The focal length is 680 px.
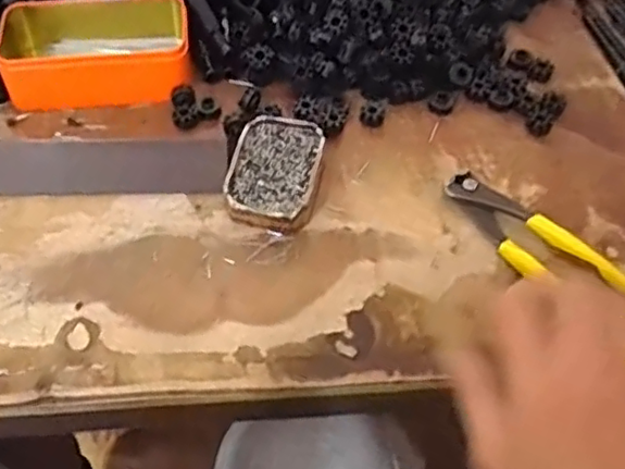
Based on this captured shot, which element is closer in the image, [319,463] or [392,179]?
[319,463]

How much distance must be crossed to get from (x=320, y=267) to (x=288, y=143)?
0.10 meters

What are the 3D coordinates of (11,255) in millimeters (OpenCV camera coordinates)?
(-203, 14, 445)

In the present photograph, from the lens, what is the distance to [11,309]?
0.42 metres

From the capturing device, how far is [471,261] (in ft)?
1.51

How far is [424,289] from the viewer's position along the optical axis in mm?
448

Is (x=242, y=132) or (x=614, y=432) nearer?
(x=614, y=432)

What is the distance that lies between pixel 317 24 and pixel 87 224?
238 millimetres

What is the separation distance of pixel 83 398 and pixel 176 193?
159 mm

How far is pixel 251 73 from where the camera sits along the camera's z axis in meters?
0.54

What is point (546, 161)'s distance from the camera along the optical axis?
1.686ft

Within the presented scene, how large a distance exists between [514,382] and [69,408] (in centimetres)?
24.9

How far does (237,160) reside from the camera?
476mm

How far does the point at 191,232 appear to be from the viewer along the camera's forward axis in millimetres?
466

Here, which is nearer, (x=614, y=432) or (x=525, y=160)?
(x=614, y=432)

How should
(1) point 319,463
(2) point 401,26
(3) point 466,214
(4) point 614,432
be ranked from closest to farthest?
(4) point 614,432, (1) point 319,463, (3) point 466,214, (2) point 401,26

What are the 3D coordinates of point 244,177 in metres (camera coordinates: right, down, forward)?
(-0.048, -0.040, 0.477)

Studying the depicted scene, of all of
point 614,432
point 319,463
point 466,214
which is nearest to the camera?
point 614,432

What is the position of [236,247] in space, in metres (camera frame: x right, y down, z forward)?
(-0.052, 0.009, 0.460)

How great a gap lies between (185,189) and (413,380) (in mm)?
207

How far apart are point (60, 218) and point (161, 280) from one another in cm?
9.0

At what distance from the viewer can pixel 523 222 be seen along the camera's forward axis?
47.6 centimetres

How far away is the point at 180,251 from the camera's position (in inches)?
17.95
